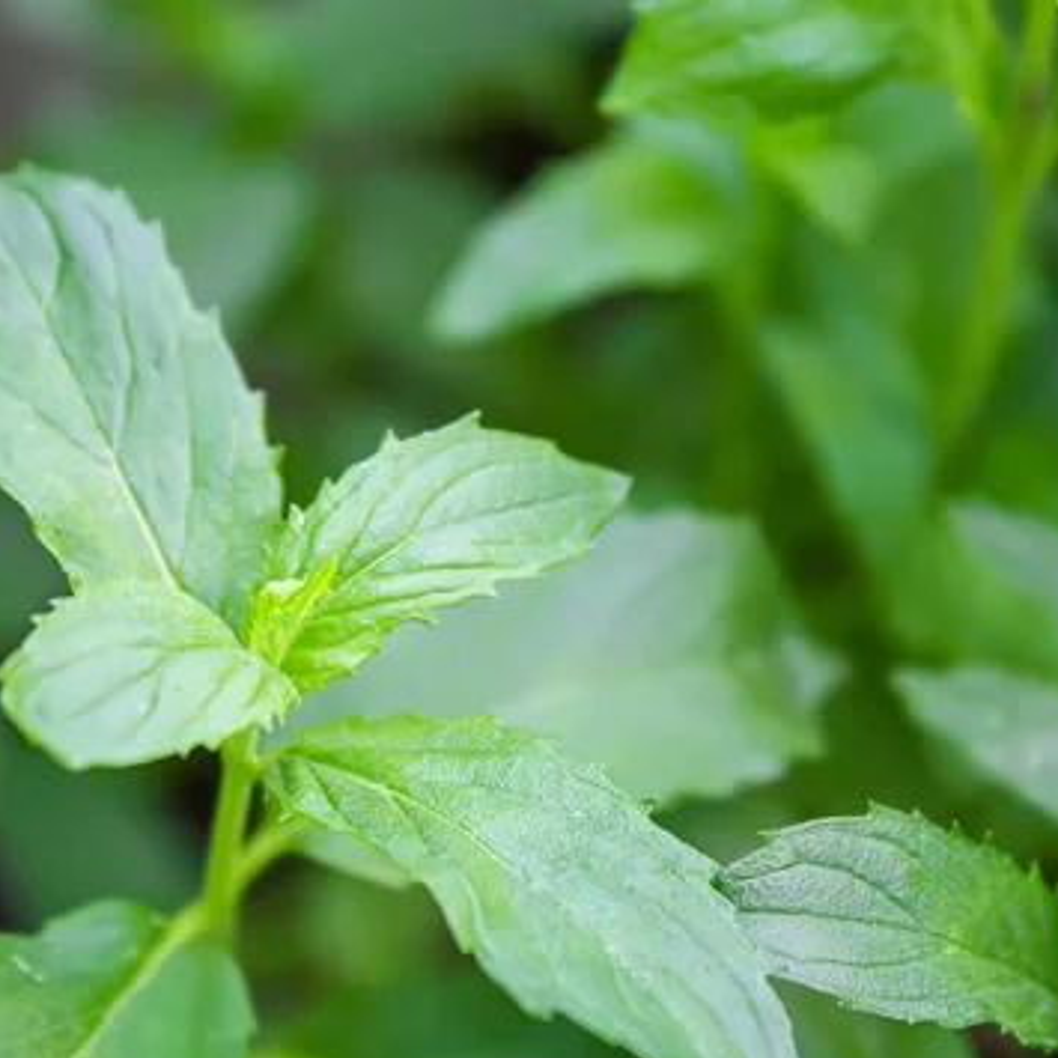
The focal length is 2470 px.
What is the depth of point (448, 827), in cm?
18.6
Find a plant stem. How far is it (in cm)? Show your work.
Location: (230, 832)
Endpoints: (219, 934), (242, 734)
Span in the image = √((242 - 219)² + (934 - 734)²) = 201 px
True span ≈ 1.7 cm
Distance from the camera = focal length × true span / span in the image = 2470 × 1.7 / 201 = 20.9 cm
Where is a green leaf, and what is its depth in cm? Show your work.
Location: (624, 663)
Endpoints: (296, 716), (827, 657)
Span in the image = √((827 - 296)² + (716 - 657)²) = 534 px
True span ≈ 5.0 cm
Distance from the camera = focal length × true span / span in the image = 2470 × 5.0 / 534 = 23.1 cm
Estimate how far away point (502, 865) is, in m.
0.182
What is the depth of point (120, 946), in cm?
20.8
